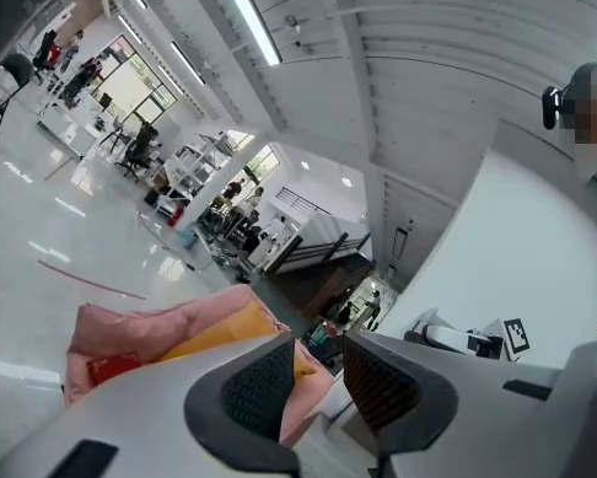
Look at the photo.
> the depth at the surface at x=442, y=125?
about 1.26 metres
> What's the difference between how far the surface at x=160, y=225 is and how far the surface at x=378, y=106 is from the camera?
about 1.28 metres
> Judge whether the surface at x=252, y=149 lies more than 2 metres away from the camera. True or false?
true
> Estimate the distance from the camera to the surface at x=407, y=172.
about 1.96 metres
> Which of these two is further from the camera: the surface at x=304, y=279, the surface at x=222, y=297?
the surface at x=304, y=279
